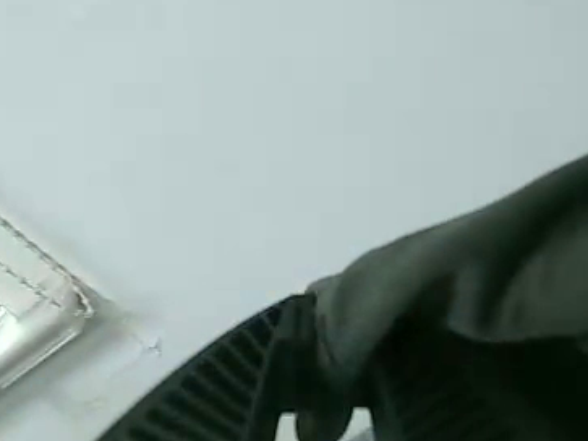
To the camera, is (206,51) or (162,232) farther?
(162,232)

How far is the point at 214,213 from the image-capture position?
22.94 inches

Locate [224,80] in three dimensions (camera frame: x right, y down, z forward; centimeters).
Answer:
(-5.0, -10.1, 52.7)

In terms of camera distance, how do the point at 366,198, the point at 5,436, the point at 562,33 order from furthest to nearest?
the point at 5,436 → the point at 366,198 → the point at 562,33

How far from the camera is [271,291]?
0.616 meters

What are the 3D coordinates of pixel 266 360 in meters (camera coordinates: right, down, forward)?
(-0.004, 0.021, 0.113)

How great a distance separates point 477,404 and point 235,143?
1.526ft

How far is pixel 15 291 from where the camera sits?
61.1 cm

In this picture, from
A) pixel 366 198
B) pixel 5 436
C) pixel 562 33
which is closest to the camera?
pixel 562 33

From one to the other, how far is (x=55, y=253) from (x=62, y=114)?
4.71 inches

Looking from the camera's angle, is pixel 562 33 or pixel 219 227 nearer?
pixel 562 33

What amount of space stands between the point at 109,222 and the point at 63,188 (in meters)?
0.042

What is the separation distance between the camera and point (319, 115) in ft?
1.760

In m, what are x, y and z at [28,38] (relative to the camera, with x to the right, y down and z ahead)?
(-0.183, -0.127, 0.524)

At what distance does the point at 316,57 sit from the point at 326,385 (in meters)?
0.415

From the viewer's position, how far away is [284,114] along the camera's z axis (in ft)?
1.763

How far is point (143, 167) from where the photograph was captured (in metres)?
0.566

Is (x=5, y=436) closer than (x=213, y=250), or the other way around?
(x=213, y=250)

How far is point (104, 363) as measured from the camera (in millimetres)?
658

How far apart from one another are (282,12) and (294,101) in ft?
0.213

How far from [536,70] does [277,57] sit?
0.187 metres

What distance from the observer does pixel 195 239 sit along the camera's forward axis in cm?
59.6

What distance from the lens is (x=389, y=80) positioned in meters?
0.520
